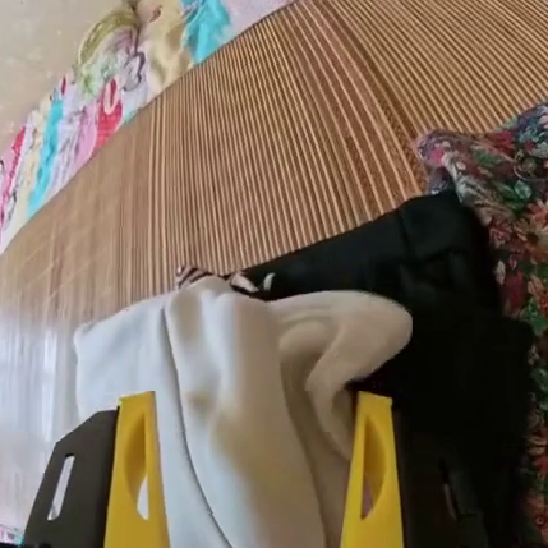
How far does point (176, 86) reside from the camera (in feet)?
1.915

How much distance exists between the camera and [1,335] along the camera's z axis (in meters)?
0.707

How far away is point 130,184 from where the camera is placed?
0.544 meters

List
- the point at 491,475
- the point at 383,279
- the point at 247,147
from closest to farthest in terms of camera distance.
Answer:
the point at 491,475 < the point at 383,279 < the point at 247,147

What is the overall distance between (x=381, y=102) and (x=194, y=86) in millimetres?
330

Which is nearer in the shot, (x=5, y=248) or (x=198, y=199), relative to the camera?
(x=198, y=199)

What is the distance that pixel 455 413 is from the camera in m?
0.148

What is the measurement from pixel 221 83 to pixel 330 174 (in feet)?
0.913

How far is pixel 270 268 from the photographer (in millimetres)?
239

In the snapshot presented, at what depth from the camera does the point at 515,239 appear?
0.177m

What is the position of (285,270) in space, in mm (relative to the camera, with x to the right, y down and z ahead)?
(7, -3, 228)

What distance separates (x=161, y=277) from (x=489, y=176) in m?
0.349

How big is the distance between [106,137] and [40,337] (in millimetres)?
419

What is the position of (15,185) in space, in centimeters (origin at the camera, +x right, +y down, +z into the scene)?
(-79.8, -34.7, 99.8)

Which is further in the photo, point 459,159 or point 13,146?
point 13,146

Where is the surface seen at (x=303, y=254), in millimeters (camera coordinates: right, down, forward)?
(18, -12, 231)

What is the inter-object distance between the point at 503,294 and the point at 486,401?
0.056 m

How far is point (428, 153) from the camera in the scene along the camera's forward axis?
0.830 feet

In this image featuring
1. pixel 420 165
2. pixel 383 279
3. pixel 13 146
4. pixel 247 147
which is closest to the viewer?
pixel 383 279

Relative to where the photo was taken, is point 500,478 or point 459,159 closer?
point 500,478

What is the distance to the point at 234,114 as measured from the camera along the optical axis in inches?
18.08

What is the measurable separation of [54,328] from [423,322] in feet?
1.937

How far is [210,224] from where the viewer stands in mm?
409
